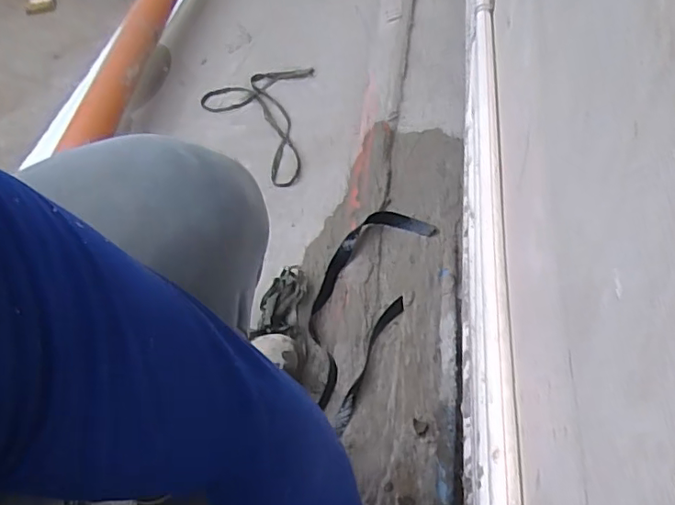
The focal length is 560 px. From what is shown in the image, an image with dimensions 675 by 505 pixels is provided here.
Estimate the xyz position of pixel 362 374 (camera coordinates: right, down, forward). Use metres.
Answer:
(0.038, 0.183, 0.836)

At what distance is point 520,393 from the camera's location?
0.485 metres

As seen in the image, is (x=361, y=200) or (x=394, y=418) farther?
(x=361, y=200)

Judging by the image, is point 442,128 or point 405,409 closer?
point 405,409

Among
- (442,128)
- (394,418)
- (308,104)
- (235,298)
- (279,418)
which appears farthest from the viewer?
(308,104)

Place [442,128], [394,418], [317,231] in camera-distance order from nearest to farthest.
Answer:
[394,418], [317,231], [442,128]

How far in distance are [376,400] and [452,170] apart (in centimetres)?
51.1

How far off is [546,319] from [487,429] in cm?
15.3

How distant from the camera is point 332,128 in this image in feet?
4.109

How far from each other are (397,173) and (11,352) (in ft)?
3.224

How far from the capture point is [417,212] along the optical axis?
1.050 metres

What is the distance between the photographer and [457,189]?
107.1 centimetres

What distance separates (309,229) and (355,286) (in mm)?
168

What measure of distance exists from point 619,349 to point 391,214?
784mm

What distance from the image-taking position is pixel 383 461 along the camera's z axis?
2.507ft

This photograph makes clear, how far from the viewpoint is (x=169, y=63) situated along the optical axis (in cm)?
143.7

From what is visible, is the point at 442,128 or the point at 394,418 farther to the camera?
the point at 442,128

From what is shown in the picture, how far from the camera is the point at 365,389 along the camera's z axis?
833 mm

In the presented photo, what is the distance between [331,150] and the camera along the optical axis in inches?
48.16

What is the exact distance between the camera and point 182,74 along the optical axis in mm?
1329

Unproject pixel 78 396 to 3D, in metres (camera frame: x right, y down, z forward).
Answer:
(-0.105, 0.058, 0.226)

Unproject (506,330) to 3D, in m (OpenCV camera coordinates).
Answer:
(0.165, 0.076, 0.540)

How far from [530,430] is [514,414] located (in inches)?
1.55
